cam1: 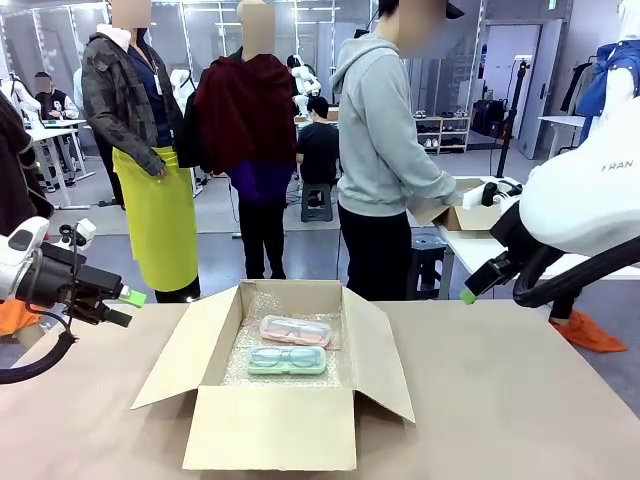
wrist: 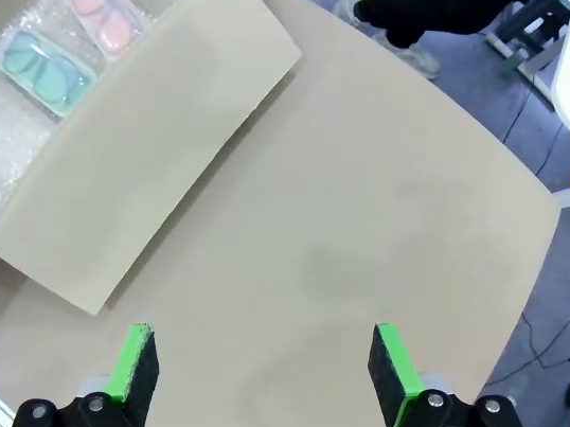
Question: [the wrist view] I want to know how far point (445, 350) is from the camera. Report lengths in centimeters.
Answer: 37.2

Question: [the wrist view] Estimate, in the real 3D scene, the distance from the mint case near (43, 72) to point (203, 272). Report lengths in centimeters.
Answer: 28.2

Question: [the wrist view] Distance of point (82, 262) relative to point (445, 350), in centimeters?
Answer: 37.4

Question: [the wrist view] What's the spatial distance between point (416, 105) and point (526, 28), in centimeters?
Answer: 155.9

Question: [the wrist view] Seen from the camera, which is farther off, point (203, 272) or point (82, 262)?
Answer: point (203, 272)

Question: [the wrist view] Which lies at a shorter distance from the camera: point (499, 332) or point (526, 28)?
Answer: point (499, 332)

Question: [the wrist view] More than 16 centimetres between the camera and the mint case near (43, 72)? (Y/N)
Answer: Y

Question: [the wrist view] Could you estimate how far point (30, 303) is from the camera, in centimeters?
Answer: 33.0

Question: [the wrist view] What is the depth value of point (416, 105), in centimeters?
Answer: 41.9

